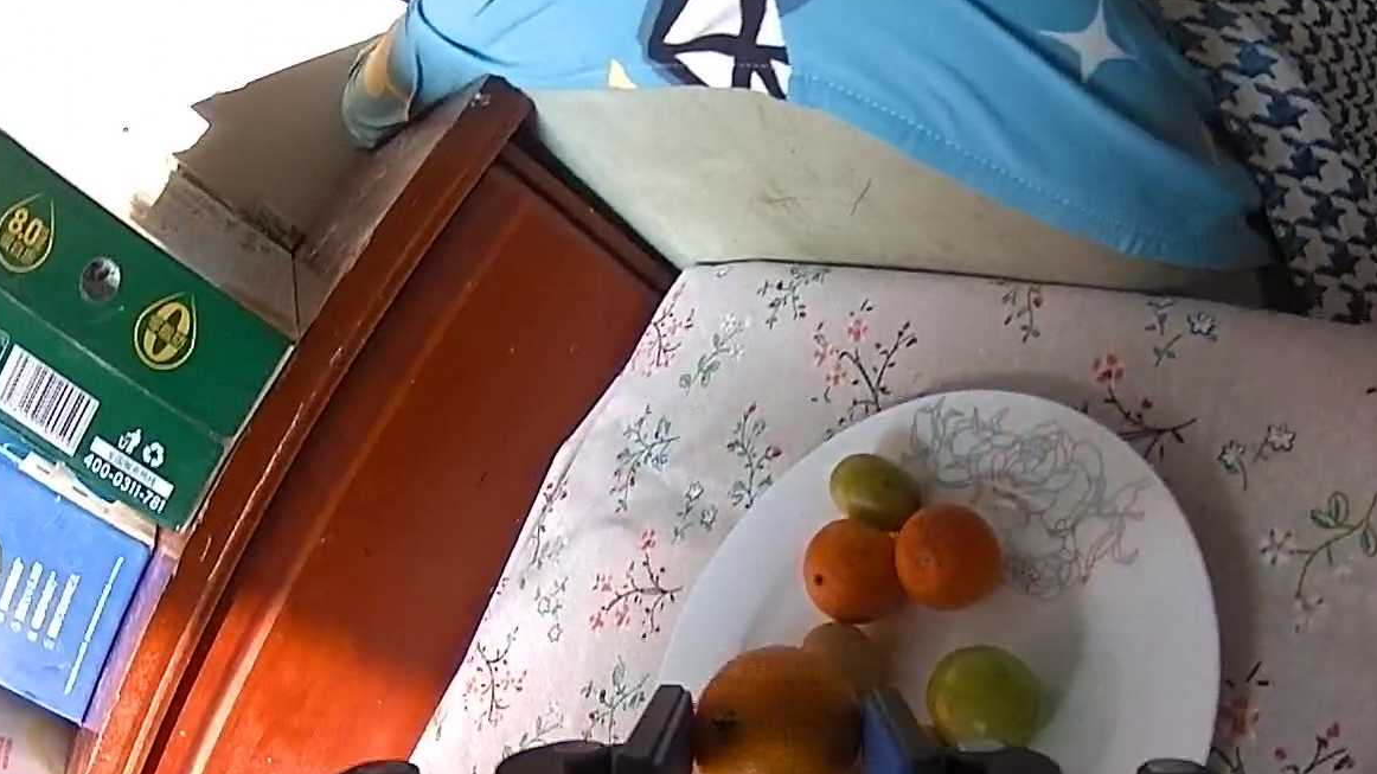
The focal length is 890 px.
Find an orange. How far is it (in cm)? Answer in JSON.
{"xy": [846, 556], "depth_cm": 27.1}
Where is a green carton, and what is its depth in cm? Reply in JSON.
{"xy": [50, 311], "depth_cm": 28.6}
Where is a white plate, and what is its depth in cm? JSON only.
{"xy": [1103, 605], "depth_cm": 22.9}
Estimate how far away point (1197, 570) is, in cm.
20.7
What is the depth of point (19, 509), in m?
0.373
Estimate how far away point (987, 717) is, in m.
0.217
